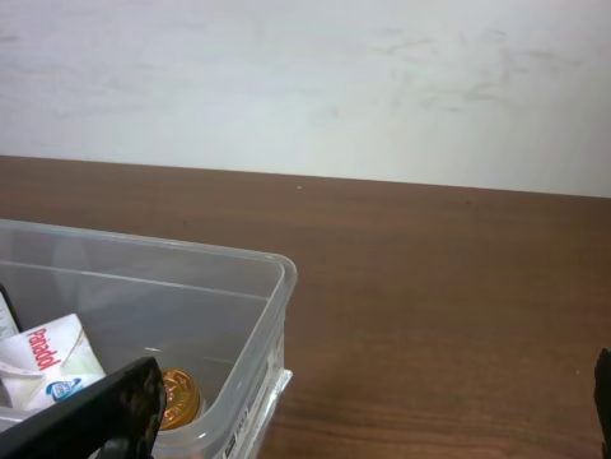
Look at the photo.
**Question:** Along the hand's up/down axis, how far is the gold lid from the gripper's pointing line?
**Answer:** down by 4.5 inches

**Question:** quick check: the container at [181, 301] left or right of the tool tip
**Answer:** left

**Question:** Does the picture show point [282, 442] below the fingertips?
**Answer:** yes

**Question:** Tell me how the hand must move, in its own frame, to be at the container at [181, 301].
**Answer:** left by 5.0 inches, down by 3.7 inches, forward by 6.5 inches

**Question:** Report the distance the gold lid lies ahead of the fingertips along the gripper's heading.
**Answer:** ~3.9 inches

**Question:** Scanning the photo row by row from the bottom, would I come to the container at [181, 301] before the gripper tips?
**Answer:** no

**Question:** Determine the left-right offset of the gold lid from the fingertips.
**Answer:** left by 3.9 inches

